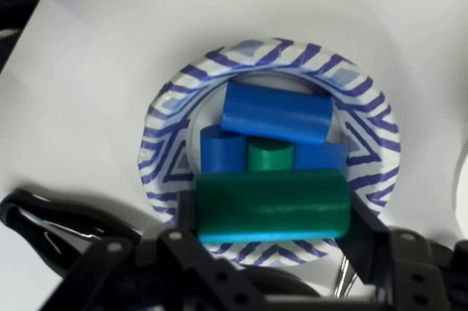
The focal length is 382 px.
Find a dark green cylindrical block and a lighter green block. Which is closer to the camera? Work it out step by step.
Dark green cylindrical block: pixel (270, 197), depth ~ 15.8 cm
Lighter green block: pixel (270, 155), depth ~ 22.4 cm
Comparison: 15.8 < 22.4
Closer to the camera: dark green cylindrical block
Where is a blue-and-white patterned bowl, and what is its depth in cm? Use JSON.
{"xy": [371, 119], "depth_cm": 20.6}
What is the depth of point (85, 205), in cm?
30.1
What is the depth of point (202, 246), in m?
0.117
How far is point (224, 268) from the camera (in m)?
0.098
